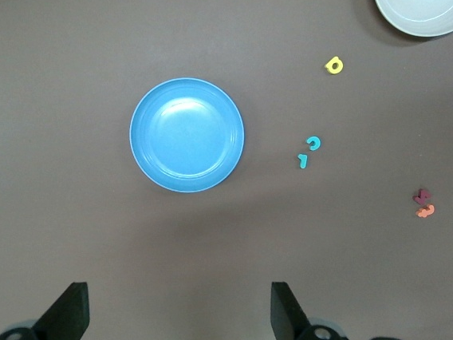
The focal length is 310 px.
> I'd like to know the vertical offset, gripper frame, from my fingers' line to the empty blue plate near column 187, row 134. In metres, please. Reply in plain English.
In the end effector frame, the vertical misalignment between the approach axis and the empty blue plate near column 187, row 134 is 0.094 meters up.
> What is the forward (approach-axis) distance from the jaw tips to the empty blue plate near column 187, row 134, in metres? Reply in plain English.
To be level with the empty blue plate near column 187, row 134, the gripper must still advance 0.396 meters.
